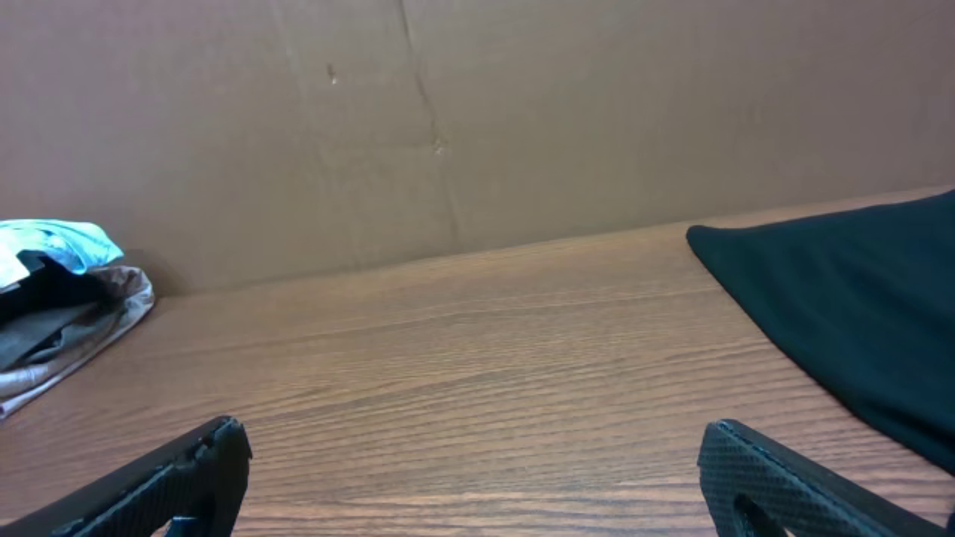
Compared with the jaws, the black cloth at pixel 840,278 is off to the right.
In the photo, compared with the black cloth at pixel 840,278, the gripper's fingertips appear lower.
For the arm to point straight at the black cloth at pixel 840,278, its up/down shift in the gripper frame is 11cm down.
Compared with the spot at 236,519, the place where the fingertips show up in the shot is higher.
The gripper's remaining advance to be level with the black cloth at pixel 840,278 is 30cm.
